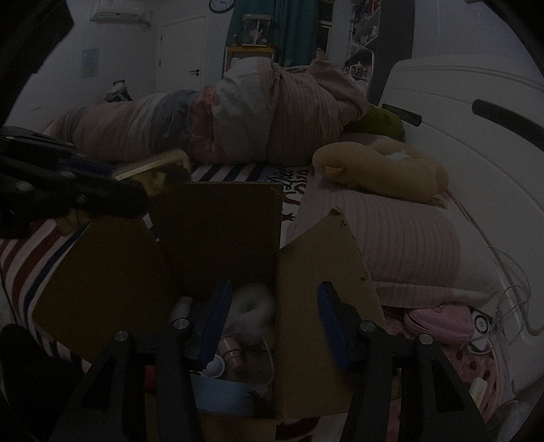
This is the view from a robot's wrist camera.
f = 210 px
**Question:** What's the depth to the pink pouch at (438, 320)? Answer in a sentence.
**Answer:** Measured from the camera, the pink pouch at (438, 320) is 20.3 centimeters away.

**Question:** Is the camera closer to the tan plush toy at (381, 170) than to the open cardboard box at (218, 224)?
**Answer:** No.

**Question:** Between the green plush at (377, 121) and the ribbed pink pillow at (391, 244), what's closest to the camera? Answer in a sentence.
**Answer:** For the green plush at (377, 121) versus the ribbed pink pillow at (391, 244), closer to the camera is the ribbed pink pillow.

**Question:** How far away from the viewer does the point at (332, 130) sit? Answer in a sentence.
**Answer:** Measured from the camera, the point at (332, 130) is 51.8 centimeters away.

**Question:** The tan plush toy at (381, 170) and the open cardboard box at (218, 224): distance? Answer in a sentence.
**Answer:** A string stretched from the tan plush toy at (381, 170) to the open cardboard box at (218, 224) would measure 33.5 centimeters.

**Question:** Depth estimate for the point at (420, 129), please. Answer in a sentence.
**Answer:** The distance from the camera to the point at (420, 129) is 60.5 centimeters.

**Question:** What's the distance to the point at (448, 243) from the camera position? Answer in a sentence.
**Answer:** The estimated depth of the point at (448, 243) from the camera is 23.6 centimeters.

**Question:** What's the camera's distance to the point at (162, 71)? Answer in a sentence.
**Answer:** By my estimate, the point at (162, 71) is 227.6 centimeters from the camera.

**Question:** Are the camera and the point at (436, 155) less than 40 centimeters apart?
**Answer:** No.

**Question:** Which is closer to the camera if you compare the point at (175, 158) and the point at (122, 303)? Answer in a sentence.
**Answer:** In the depth comparison of the point at (175, 158) and the point at (122, 303), the closer one is the point at (175, 158).

